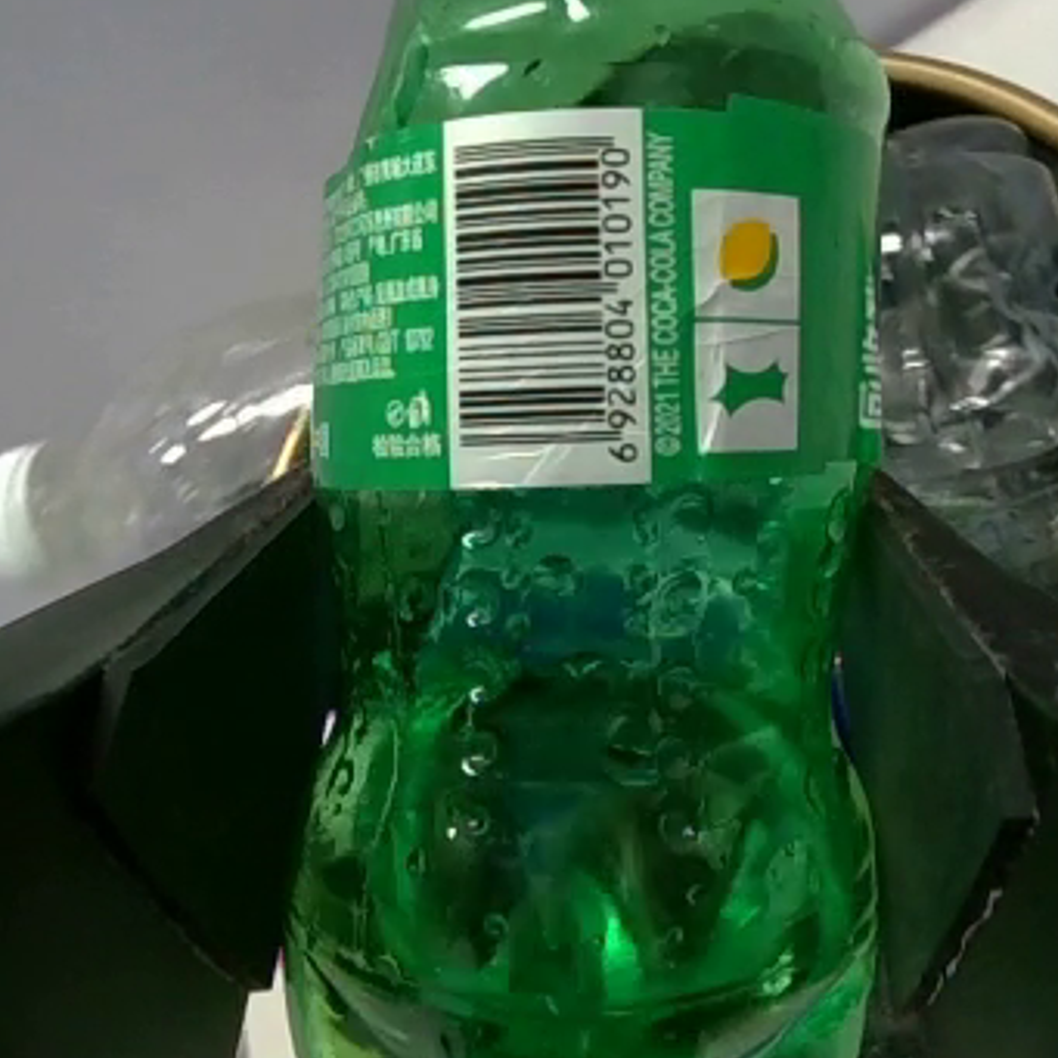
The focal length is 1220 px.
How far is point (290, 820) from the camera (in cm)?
12.3
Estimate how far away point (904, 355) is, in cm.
22.2
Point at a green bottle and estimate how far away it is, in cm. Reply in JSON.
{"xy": [584, 873], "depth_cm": 10.0}
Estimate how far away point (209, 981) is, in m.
0.102
